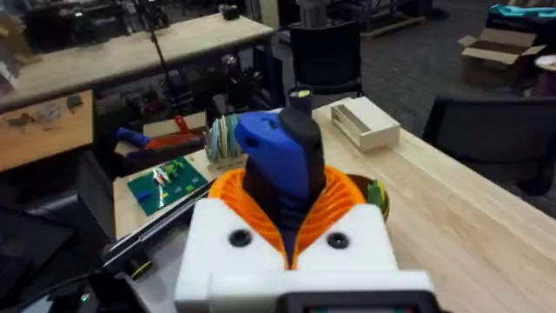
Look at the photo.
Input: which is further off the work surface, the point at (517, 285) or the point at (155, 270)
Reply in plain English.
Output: The point at (155, 270) is higher.
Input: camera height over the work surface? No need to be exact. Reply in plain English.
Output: The camera is at 20 inches.
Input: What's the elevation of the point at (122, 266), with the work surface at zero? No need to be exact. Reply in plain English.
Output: Its height is 11 inches.
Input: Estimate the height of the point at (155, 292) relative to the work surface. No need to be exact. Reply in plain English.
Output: Its height is 10 inches.
